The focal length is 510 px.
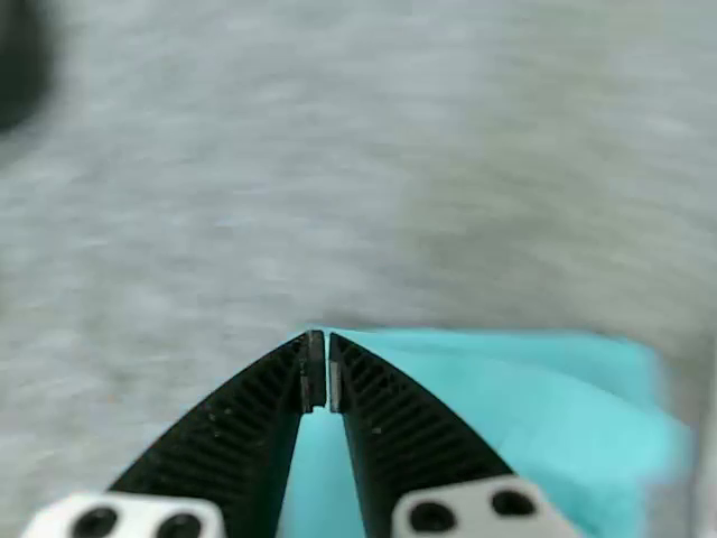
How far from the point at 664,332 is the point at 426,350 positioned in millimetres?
131

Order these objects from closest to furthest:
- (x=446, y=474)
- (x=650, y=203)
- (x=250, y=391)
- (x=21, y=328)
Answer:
(x=446, y=474) → (x=250, y=391) → (x=21, y=328) → (x=650, y=203)

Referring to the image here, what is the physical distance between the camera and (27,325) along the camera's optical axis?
199mm

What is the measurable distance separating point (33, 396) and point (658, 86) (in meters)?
0.320

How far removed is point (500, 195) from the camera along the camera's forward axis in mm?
239

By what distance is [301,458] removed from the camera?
0.718 feet

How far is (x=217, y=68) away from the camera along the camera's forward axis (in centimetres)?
21.0

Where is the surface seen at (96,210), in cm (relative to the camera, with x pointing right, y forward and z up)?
(-9.8, 20.2, 2.1)

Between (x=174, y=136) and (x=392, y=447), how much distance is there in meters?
0.164

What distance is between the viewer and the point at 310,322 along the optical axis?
221 mm

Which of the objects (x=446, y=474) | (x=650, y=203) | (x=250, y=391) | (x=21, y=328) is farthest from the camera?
(x=650, y=203)

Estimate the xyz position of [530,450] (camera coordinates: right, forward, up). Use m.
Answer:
(0.078, 0.217, -0.079)

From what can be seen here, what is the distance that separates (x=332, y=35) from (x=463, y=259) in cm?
11.5

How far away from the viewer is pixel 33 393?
0.200 metres

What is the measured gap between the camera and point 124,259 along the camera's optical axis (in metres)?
0.205

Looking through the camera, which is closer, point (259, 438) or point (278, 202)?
point (259, 438)

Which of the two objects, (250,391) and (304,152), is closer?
(250,391)

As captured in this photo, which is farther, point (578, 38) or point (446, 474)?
point (578, 38)

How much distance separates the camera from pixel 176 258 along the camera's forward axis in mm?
209

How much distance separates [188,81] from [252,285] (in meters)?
0.087

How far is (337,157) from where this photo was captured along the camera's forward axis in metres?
0.221

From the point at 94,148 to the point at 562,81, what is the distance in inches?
8.37

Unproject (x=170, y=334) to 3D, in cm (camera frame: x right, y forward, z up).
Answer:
(-7.2, 21.0, -2.9)
